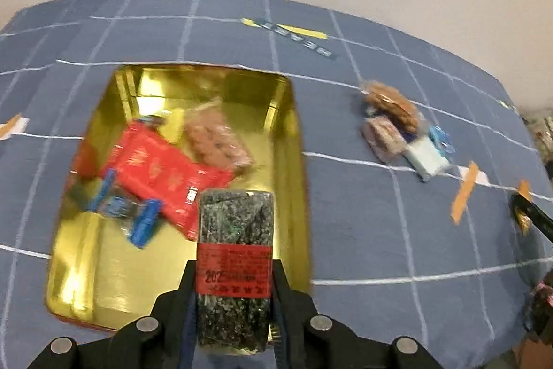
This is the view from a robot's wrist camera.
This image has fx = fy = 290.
How far should the jaws open to grab the red label at 237,271 in cm? Leave out the unit.
1.8
is the dark packet at 234,241 over 1 centimetre wide
Reply YES or NO.
YES.
What length does the red label at 237,271 have in cm? Leave out the unit.
2.5
Estimate the distance that separates the dark packet at 234,241 and the red packet at 151,167. In cm, please. Leave out the unit.
15.4
